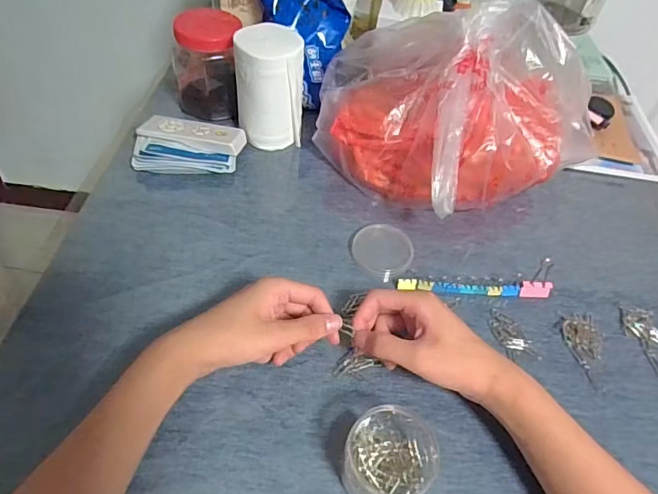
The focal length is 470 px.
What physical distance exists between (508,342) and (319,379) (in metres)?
0.197

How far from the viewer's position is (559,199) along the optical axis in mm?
630

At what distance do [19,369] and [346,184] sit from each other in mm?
400

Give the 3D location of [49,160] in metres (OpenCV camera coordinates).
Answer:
(-0.946, -0.294, 1.582)

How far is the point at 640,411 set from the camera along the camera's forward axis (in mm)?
440

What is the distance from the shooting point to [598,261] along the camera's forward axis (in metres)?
0.563

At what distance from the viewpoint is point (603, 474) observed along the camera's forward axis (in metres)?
0.335

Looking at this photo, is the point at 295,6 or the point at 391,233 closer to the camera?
the point at 391,233

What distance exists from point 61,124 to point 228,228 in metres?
1.384

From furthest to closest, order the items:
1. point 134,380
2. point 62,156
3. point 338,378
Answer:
point 62,156
point 338,378
point 134,380

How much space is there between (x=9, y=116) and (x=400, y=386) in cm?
154.4

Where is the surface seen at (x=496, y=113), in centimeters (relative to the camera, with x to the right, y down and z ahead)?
(18.3, -14.6, 51.2)

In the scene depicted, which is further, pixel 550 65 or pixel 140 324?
pixel 550 65

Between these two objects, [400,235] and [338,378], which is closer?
[338,378]

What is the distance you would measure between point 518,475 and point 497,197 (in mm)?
299

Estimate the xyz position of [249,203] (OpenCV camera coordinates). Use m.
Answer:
(-0.096, -0.052, 0.567)

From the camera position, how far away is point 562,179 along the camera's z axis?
2.163 feet

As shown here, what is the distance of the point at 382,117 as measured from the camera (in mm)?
560

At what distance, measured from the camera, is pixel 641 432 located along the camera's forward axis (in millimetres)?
426

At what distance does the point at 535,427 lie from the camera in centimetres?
35.9

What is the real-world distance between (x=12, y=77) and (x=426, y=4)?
4.458 ft

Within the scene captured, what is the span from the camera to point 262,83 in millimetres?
572

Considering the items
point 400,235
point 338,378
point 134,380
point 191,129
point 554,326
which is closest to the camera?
point 134,380
